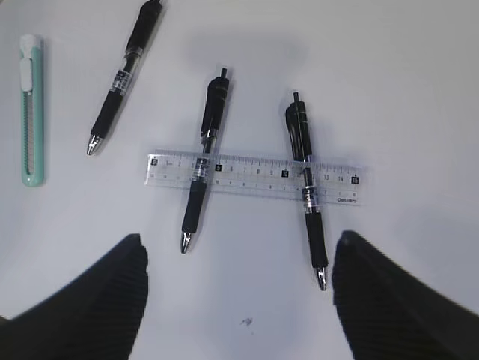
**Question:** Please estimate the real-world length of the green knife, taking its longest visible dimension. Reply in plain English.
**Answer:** I make the green knife about 12.7 cm.

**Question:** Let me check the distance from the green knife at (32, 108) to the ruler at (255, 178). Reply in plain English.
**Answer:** Straight line: 19.2 cm.

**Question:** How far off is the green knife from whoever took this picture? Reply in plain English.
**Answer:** I'd estimate 30.2 cm.

